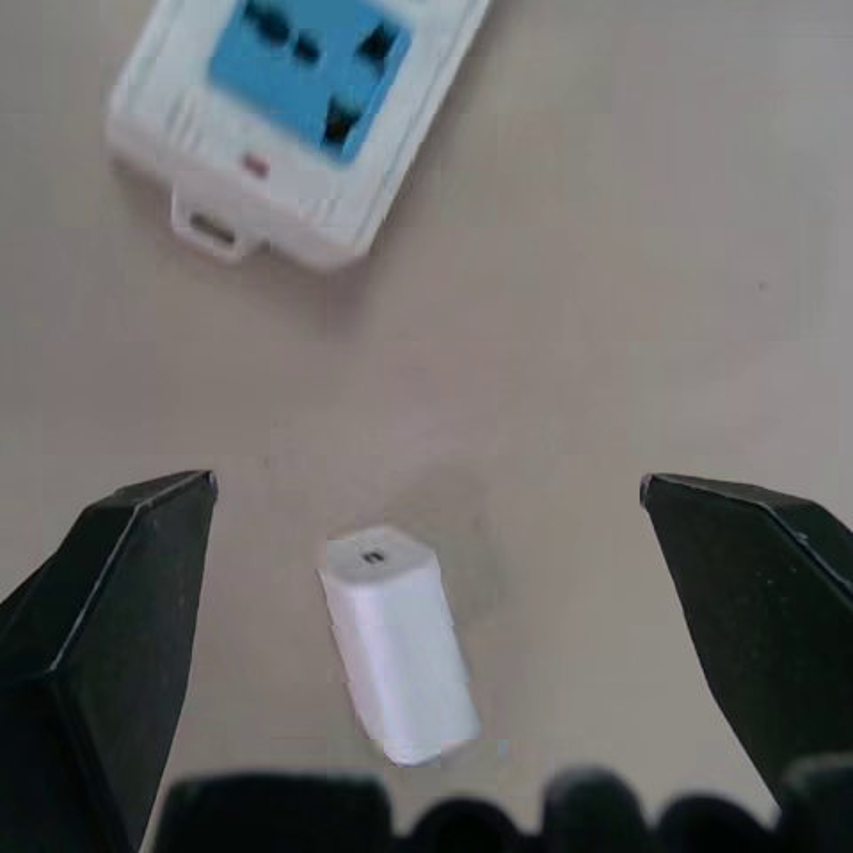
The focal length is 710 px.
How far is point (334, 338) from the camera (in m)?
0.191
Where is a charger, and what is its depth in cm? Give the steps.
Pixel: (400, 645)
Edge pixels: (367, 528), (428, 760)
Span in pixels = sqrt((428 - 367)^2 + (760 - 528)^2) = 240 px
Physical span: about 6.2 cm
Distance = focal length * physical span / span in pixels = 710 * 6.2 / 240 = 18.3 cm
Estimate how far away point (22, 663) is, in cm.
5.9
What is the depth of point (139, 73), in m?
0.136
